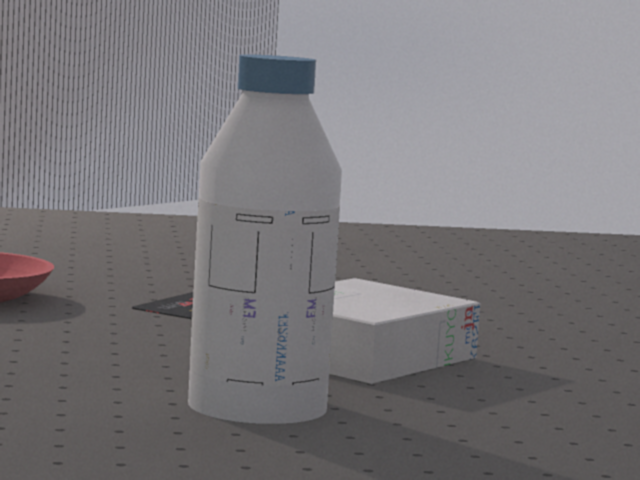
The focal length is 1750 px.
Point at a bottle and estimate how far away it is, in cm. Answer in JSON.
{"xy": [266, 253], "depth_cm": 66.2}
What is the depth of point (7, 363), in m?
0.745
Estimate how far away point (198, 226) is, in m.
0.682
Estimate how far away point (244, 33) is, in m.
6.162
